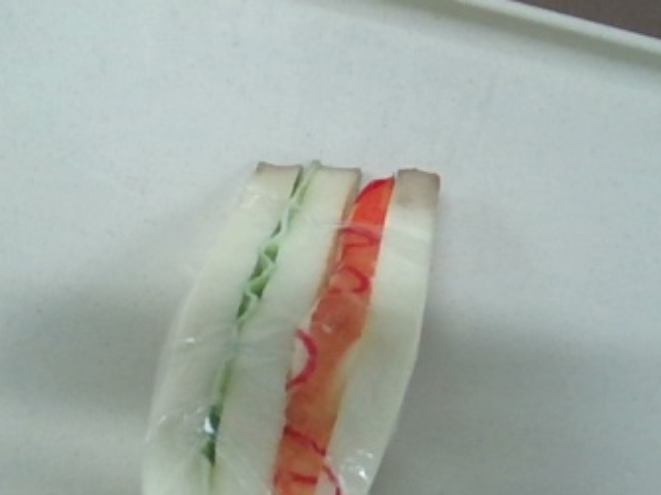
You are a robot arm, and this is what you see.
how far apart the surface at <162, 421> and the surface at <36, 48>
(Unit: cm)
The distance is about 11 centimeters.
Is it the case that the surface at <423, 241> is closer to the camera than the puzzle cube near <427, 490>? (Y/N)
I can't see the puzzle cube here.
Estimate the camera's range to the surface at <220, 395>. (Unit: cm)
It's about 14 centimeters away.
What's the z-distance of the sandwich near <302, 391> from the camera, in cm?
Somewhere near 14 centimeters.
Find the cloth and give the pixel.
I don't see any cloth in this image.
